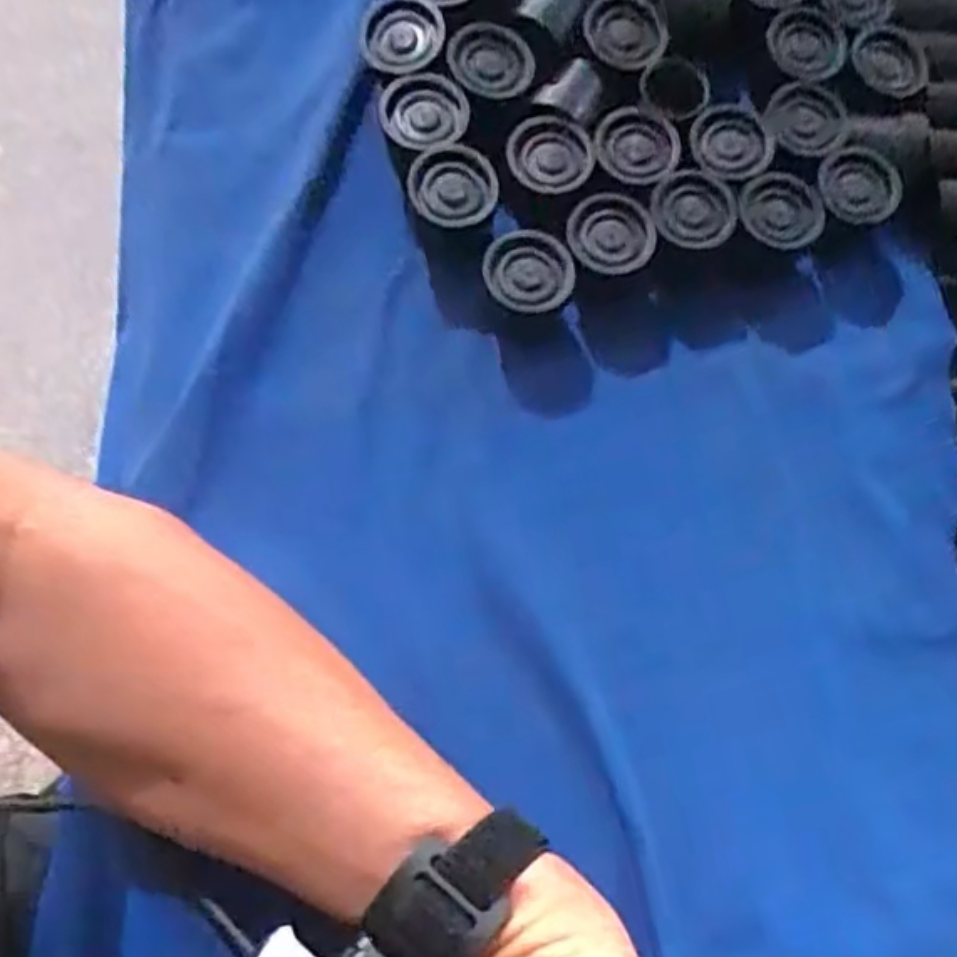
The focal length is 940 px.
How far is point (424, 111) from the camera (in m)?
0.371
